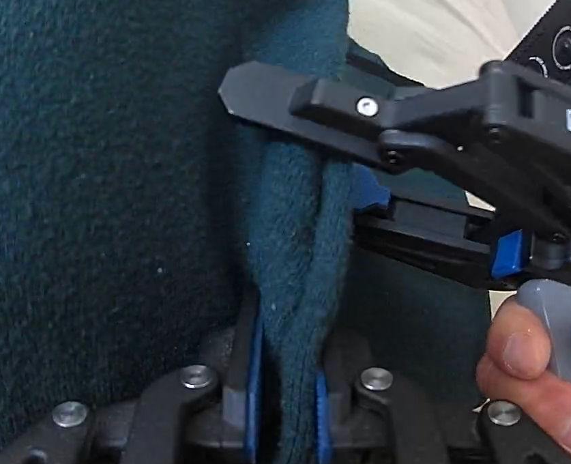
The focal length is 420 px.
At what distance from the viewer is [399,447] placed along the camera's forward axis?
6.6 centimetres

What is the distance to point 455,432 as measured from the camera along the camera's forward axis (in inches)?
2.92

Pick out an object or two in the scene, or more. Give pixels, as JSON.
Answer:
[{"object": "dark teal knitted garment", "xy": [77, 125]}]

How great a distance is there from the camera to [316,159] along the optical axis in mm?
115

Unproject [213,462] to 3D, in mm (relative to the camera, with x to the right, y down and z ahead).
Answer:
(-14, 47, 76)

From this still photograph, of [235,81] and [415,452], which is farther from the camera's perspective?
[235,81]

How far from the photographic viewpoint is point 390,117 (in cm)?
9.6

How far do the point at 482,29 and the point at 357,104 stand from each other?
686mm

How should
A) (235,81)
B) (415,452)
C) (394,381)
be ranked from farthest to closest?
(235,81) > (394,381) > (415,452)

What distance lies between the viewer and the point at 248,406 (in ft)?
0.274

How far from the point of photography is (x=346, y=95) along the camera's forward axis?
3.91 inches

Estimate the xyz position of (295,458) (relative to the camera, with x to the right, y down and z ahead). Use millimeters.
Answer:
(2, 57, 93)

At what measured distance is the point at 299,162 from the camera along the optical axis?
114mm

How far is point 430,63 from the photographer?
38.3 centimetres

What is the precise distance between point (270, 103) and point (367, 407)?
0.081 meters

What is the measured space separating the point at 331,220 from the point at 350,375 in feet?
0.141

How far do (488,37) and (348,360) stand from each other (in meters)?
0.725

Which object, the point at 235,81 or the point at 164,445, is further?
the point at 235,81
